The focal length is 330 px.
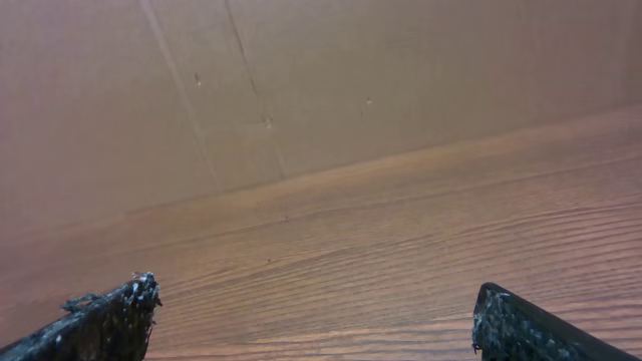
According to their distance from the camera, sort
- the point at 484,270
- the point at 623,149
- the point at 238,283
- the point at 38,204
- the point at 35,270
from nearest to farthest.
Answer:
1. the point at 484,270
2. the point at 238,283
3. the point at 623,149
4. the point at 35,270
5. the point at 38,204

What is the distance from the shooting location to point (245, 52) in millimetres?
568

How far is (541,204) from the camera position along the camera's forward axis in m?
0.384

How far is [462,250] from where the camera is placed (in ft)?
1.156

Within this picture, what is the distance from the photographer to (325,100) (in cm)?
59.1

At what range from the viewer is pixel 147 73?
0.597 m

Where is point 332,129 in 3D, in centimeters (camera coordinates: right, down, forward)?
(2.7, -9.2, 61.3)

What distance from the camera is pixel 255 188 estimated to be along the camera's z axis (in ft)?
2.171

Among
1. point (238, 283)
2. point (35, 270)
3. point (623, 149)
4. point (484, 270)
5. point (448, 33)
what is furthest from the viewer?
point (35, 270)

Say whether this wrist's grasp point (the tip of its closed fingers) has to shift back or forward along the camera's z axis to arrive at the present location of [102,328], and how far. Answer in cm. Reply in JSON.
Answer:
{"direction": "back", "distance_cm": 2.4}

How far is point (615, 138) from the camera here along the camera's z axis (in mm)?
464

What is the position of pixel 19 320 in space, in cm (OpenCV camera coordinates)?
(-43.0, 20.4, 46.6)

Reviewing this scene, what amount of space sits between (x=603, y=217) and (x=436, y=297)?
0.203 metres

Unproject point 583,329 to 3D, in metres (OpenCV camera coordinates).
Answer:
(0.201, 0.114, 0.245)

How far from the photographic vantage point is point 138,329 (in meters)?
0.084

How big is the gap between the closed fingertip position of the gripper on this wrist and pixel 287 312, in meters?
0.271

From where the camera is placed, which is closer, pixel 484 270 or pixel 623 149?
pixel 484 270

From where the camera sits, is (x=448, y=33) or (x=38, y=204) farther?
(x=38, y=204)

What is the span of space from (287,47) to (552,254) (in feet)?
1.568

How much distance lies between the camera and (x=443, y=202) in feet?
1.451

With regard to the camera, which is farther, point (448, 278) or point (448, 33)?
point (448, 33)

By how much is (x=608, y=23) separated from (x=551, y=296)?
1.579 ft

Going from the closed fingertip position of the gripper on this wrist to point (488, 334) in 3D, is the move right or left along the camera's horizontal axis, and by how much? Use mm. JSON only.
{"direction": "right", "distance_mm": 47}

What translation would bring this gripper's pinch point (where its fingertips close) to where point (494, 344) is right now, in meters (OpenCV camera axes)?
(0.046, 0.009, -0.010)

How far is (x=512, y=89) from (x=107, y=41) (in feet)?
2.350

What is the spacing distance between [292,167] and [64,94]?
1.518ft

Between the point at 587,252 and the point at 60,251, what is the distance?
2.785 ft
